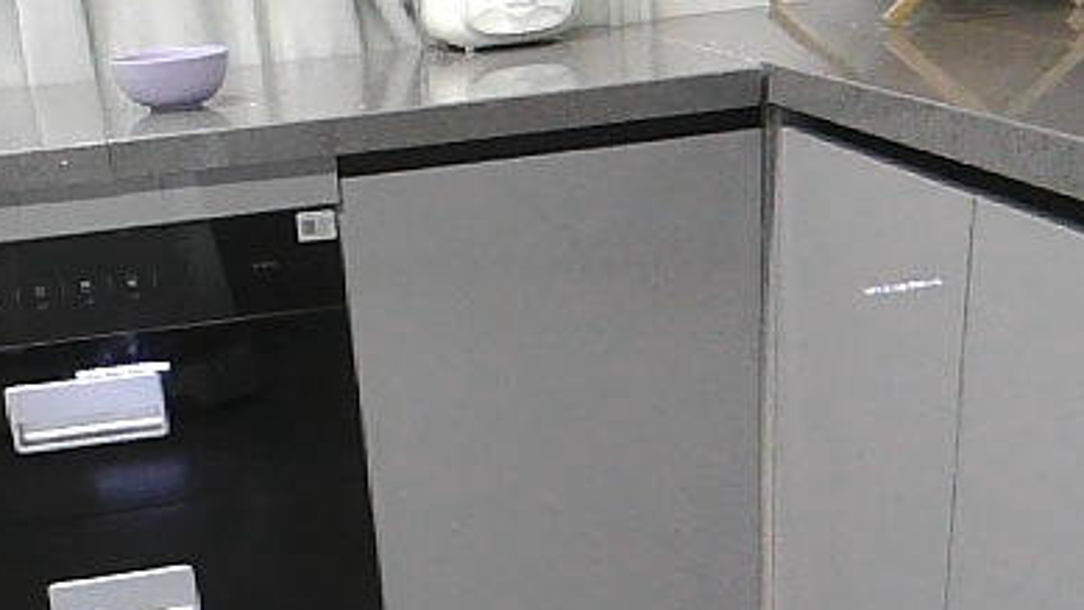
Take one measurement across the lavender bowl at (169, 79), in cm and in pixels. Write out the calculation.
True size ≈ 11.5 cm
Opposite edges: (119, 82), (225, 76)
Size in the image = √((225 - 119)² + (82 - 76)²) = 106 px
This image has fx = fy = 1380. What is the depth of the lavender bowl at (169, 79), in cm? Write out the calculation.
Distance from the camera = focal length · true size / size in the image = 1380 · 11.5 / 106 = 149.7 cm
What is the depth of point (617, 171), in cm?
147.8
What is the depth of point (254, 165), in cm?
142.1
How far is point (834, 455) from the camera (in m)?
1.43
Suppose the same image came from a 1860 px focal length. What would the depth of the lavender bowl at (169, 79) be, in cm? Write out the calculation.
Distance from the camera = focal length · true size / size in the image = 1860 · 11.5 / 106 = 201.8 cm
